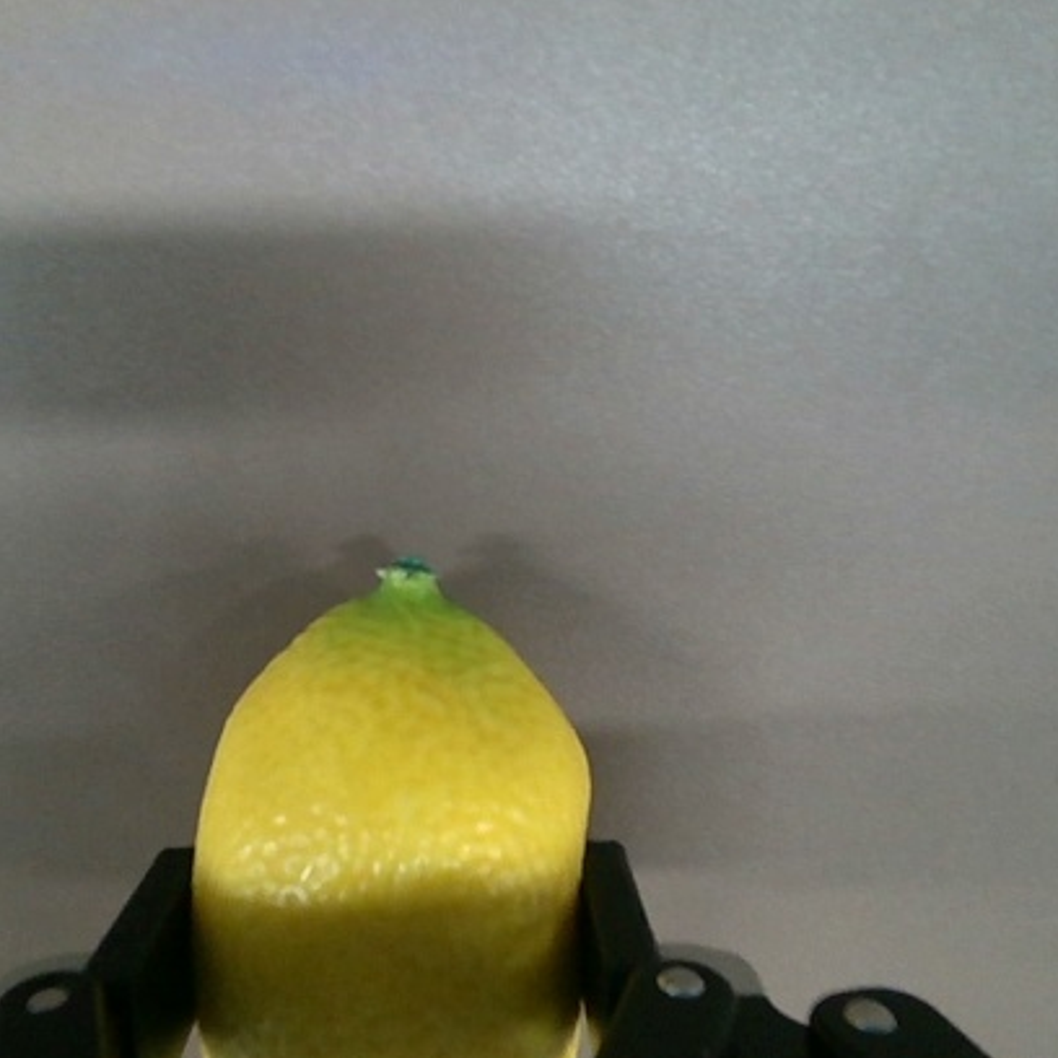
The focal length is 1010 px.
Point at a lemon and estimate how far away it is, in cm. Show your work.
Location: (395, 799)
Edge pixels: (195, 849), (582, 849)
Size in pixels = 582 − 195 = 387 px
Physical size ≈ 5.2 cm
Depth = focal length × physical size ÷ size in pixels = 1010 × 5.2 ÷ 387 = 13.6 cm
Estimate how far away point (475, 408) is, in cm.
16.1
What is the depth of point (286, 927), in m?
0.125
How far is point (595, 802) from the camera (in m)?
0.179
